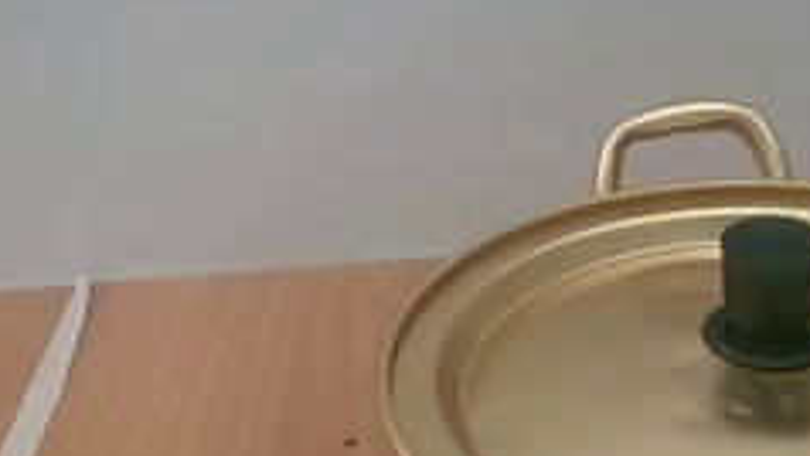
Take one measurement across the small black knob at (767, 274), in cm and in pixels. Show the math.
Physical size ≈ 3.1 cm
Edges: (767, 219), (767, 369)
Apparent size = 369 − 219 = 150 px
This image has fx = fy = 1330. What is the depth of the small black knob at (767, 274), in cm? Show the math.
Depth = focal length × physical size ÷ apparent size = 1330 × 3.1 ÷ 150 = 27.5 cm
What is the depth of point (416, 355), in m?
0.301
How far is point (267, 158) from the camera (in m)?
0.483
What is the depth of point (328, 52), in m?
0.463
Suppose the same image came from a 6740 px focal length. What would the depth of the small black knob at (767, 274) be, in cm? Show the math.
Depth = focal length × physical size ÷ apparent size = 6740 × 3.1 ÷ 150 = 139.3 cm
